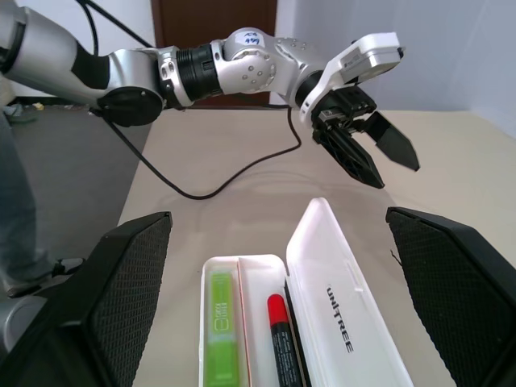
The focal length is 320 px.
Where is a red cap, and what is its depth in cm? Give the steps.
Pixel: (275, 302)
Edges: (273, 294), (279, 322)
Size in the image = sqrt((279 - 273)^2 + (322 - 294)^2) = 29 px
Physical size ≈ 2.7 cm
Distance = focal length * physical size / size in the image = 320 * 2.7 / 29 = 29.8 cm
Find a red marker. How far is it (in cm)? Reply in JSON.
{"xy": [287, 366], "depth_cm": 24.4}
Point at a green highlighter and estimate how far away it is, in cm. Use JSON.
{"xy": [221, 352], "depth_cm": 25.8}
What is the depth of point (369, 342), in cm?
19.5
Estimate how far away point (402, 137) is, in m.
0.309
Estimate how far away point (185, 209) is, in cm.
41.0
